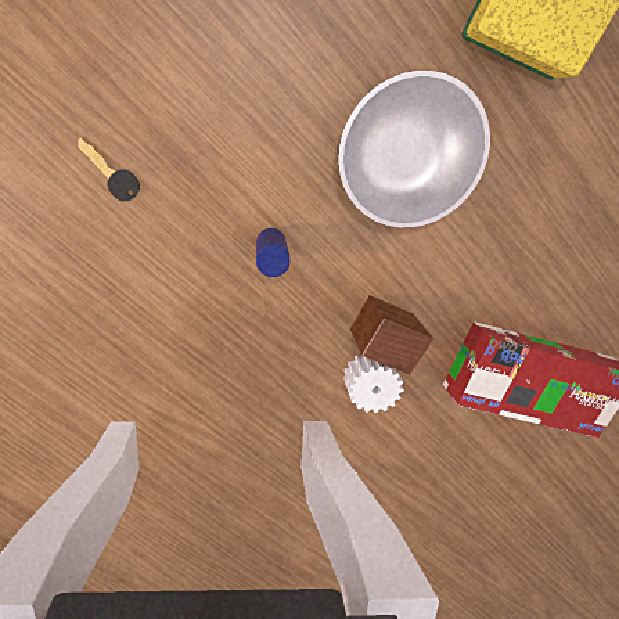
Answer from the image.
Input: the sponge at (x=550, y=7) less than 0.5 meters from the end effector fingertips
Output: Yes
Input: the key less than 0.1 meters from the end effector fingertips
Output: No
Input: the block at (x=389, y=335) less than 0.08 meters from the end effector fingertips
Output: No
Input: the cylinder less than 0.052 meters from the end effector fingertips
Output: No
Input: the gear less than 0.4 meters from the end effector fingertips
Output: Yes
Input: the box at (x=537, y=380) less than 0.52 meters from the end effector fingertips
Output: Yes
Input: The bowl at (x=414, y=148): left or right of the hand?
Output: right
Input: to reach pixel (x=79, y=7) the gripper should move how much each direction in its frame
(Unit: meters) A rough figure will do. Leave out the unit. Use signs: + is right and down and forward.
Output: [-0.09, -0.19, 0.16]
